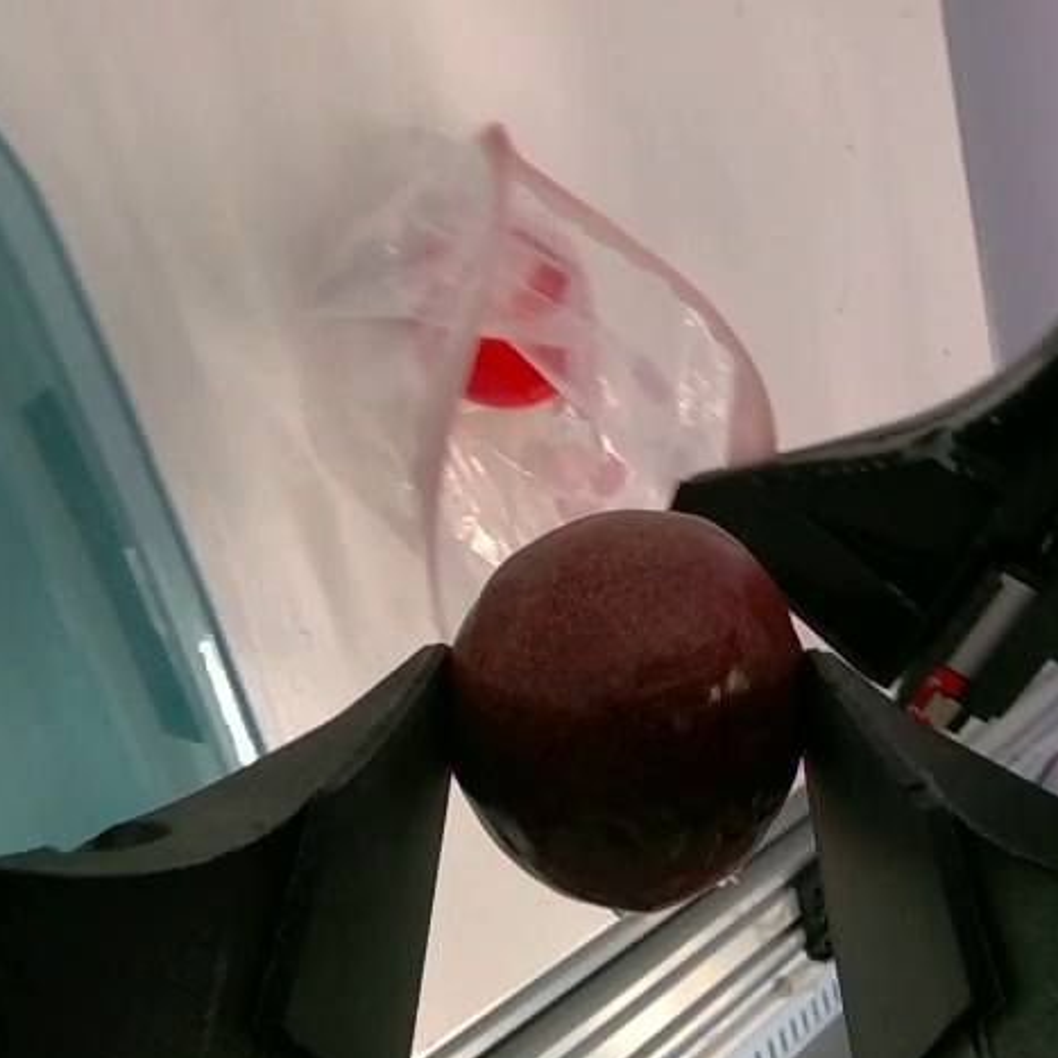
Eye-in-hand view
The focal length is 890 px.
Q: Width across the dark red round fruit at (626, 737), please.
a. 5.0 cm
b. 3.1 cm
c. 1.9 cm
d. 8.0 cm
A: a
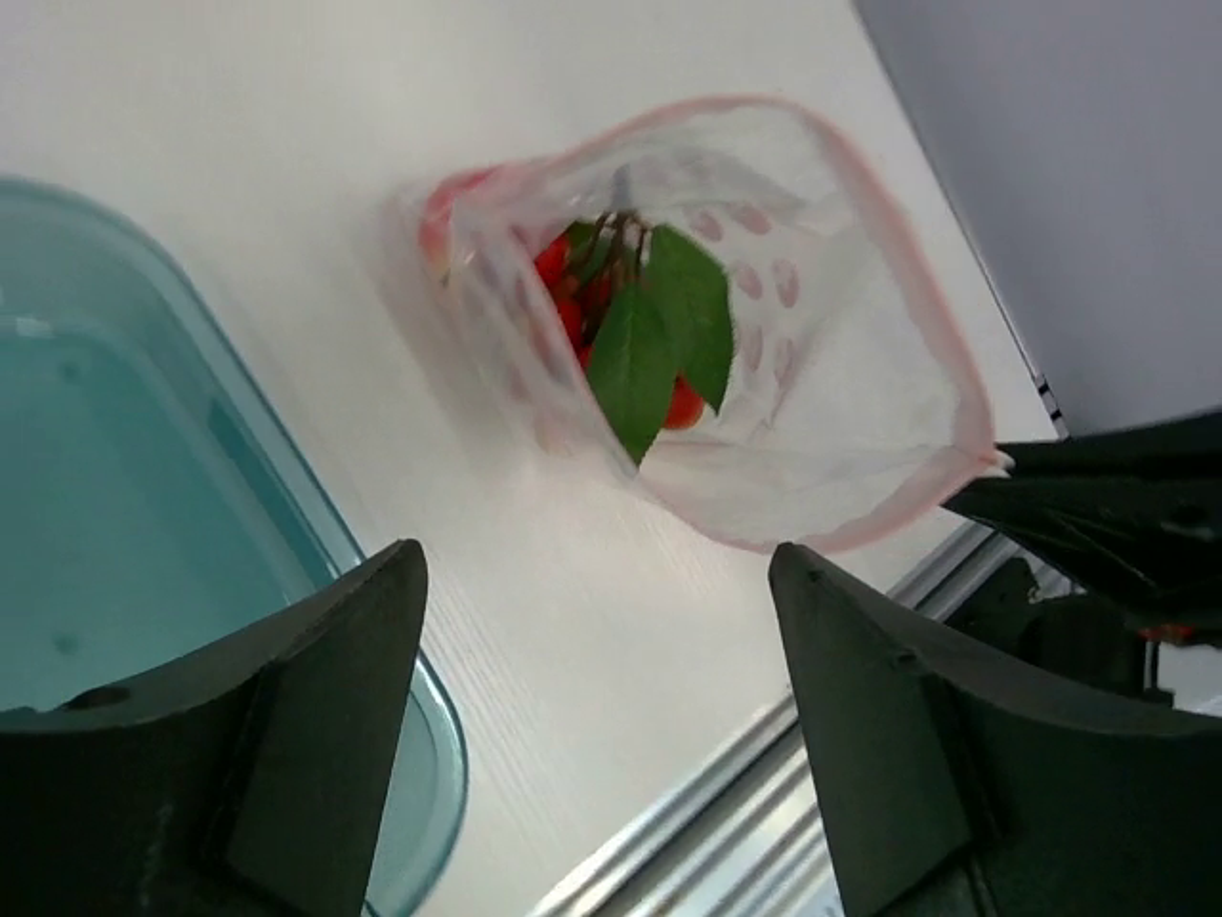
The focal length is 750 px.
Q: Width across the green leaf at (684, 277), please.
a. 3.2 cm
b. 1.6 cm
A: a
